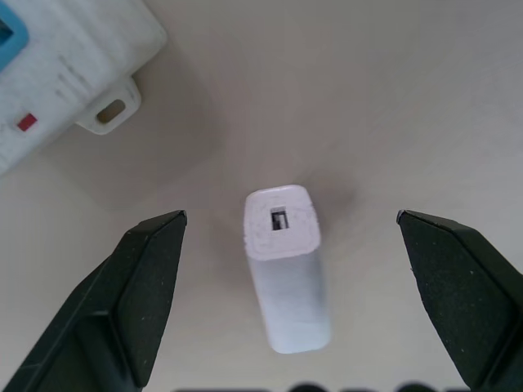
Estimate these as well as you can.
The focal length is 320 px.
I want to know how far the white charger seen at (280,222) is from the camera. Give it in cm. Its depth is about 10.1cm.
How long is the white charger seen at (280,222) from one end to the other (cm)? around 5.9cm
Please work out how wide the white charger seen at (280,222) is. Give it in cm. About 2.1cm across.
